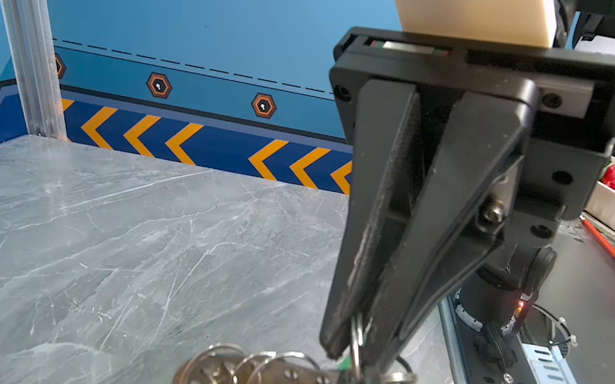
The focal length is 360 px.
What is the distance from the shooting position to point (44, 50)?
28.10 inches

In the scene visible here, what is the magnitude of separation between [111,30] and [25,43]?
0.475 ft

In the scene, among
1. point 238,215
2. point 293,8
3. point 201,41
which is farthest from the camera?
point 201,41

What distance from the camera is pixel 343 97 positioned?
141 mm

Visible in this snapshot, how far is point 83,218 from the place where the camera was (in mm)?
518

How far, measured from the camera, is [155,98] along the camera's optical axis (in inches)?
28.63

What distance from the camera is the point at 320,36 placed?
627 mm

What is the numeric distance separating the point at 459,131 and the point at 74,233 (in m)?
0.510

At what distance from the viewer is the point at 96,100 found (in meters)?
0.752

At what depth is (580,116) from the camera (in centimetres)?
10.3

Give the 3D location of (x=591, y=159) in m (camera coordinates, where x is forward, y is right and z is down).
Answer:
(0.104, 0.092, -0.010)

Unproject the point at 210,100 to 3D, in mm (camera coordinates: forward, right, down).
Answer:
(710, -176, -162)

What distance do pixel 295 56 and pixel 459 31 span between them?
0.558m

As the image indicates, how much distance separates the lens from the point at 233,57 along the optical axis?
66.8 cm

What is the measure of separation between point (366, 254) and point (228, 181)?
56.4cm

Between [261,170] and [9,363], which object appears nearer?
[9,363]

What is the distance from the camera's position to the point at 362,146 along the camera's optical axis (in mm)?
114

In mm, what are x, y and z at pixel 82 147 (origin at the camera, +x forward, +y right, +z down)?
(695, -385, -76)

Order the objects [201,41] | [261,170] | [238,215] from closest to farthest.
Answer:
[238,215], [201,41], [261,170]

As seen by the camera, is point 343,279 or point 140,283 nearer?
point 343,279

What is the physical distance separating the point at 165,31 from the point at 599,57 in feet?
2.308

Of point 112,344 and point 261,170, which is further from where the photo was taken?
point 261,170

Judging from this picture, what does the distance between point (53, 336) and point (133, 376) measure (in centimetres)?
8.8
